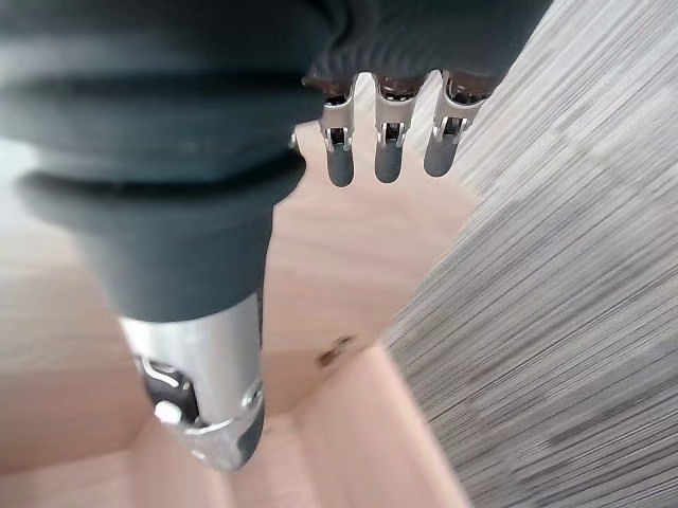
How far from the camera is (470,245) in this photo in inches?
25.62

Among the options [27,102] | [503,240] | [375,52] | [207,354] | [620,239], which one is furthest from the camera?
[503,240]

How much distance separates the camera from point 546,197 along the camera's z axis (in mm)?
556

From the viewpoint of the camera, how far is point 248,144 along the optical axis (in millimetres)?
61

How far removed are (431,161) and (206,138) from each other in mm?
143

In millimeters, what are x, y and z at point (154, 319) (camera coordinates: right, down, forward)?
(-41, 12, 81)

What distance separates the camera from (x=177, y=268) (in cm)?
7.1

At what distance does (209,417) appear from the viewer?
4.22 inches

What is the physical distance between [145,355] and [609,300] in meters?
0.62

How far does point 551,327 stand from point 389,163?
521 mm

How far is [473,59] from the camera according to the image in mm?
75

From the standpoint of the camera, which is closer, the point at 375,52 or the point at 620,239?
the point at 375,52

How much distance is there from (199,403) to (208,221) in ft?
0.21

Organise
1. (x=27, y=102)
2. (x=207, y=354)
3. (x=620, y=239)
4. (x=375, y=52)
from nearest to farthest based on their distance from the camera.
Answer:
(x=27, y=102)
(x=375, y=52)
(x=207, y=354)
(x=620, y=239)

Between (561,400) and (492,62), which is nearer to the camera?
(492,62)

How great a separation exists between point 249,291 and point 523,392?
2.138 ft

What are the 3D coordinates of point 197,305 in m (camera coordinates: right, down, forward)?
(-0.030, 0.008, 0.080)

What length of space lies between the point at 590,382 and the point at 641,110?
410 millimetres

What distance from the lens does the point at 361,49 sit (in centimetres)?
6.8

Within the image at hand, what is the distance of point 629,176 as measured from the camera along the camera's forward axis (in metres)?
0.48

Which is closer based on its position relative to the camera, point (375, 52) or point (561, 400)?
point (375, 52)

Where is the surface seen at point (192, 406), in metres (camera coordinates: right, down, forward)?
(-0.040, 0.042, 0.103)

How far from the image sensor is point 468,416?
0.66 meters
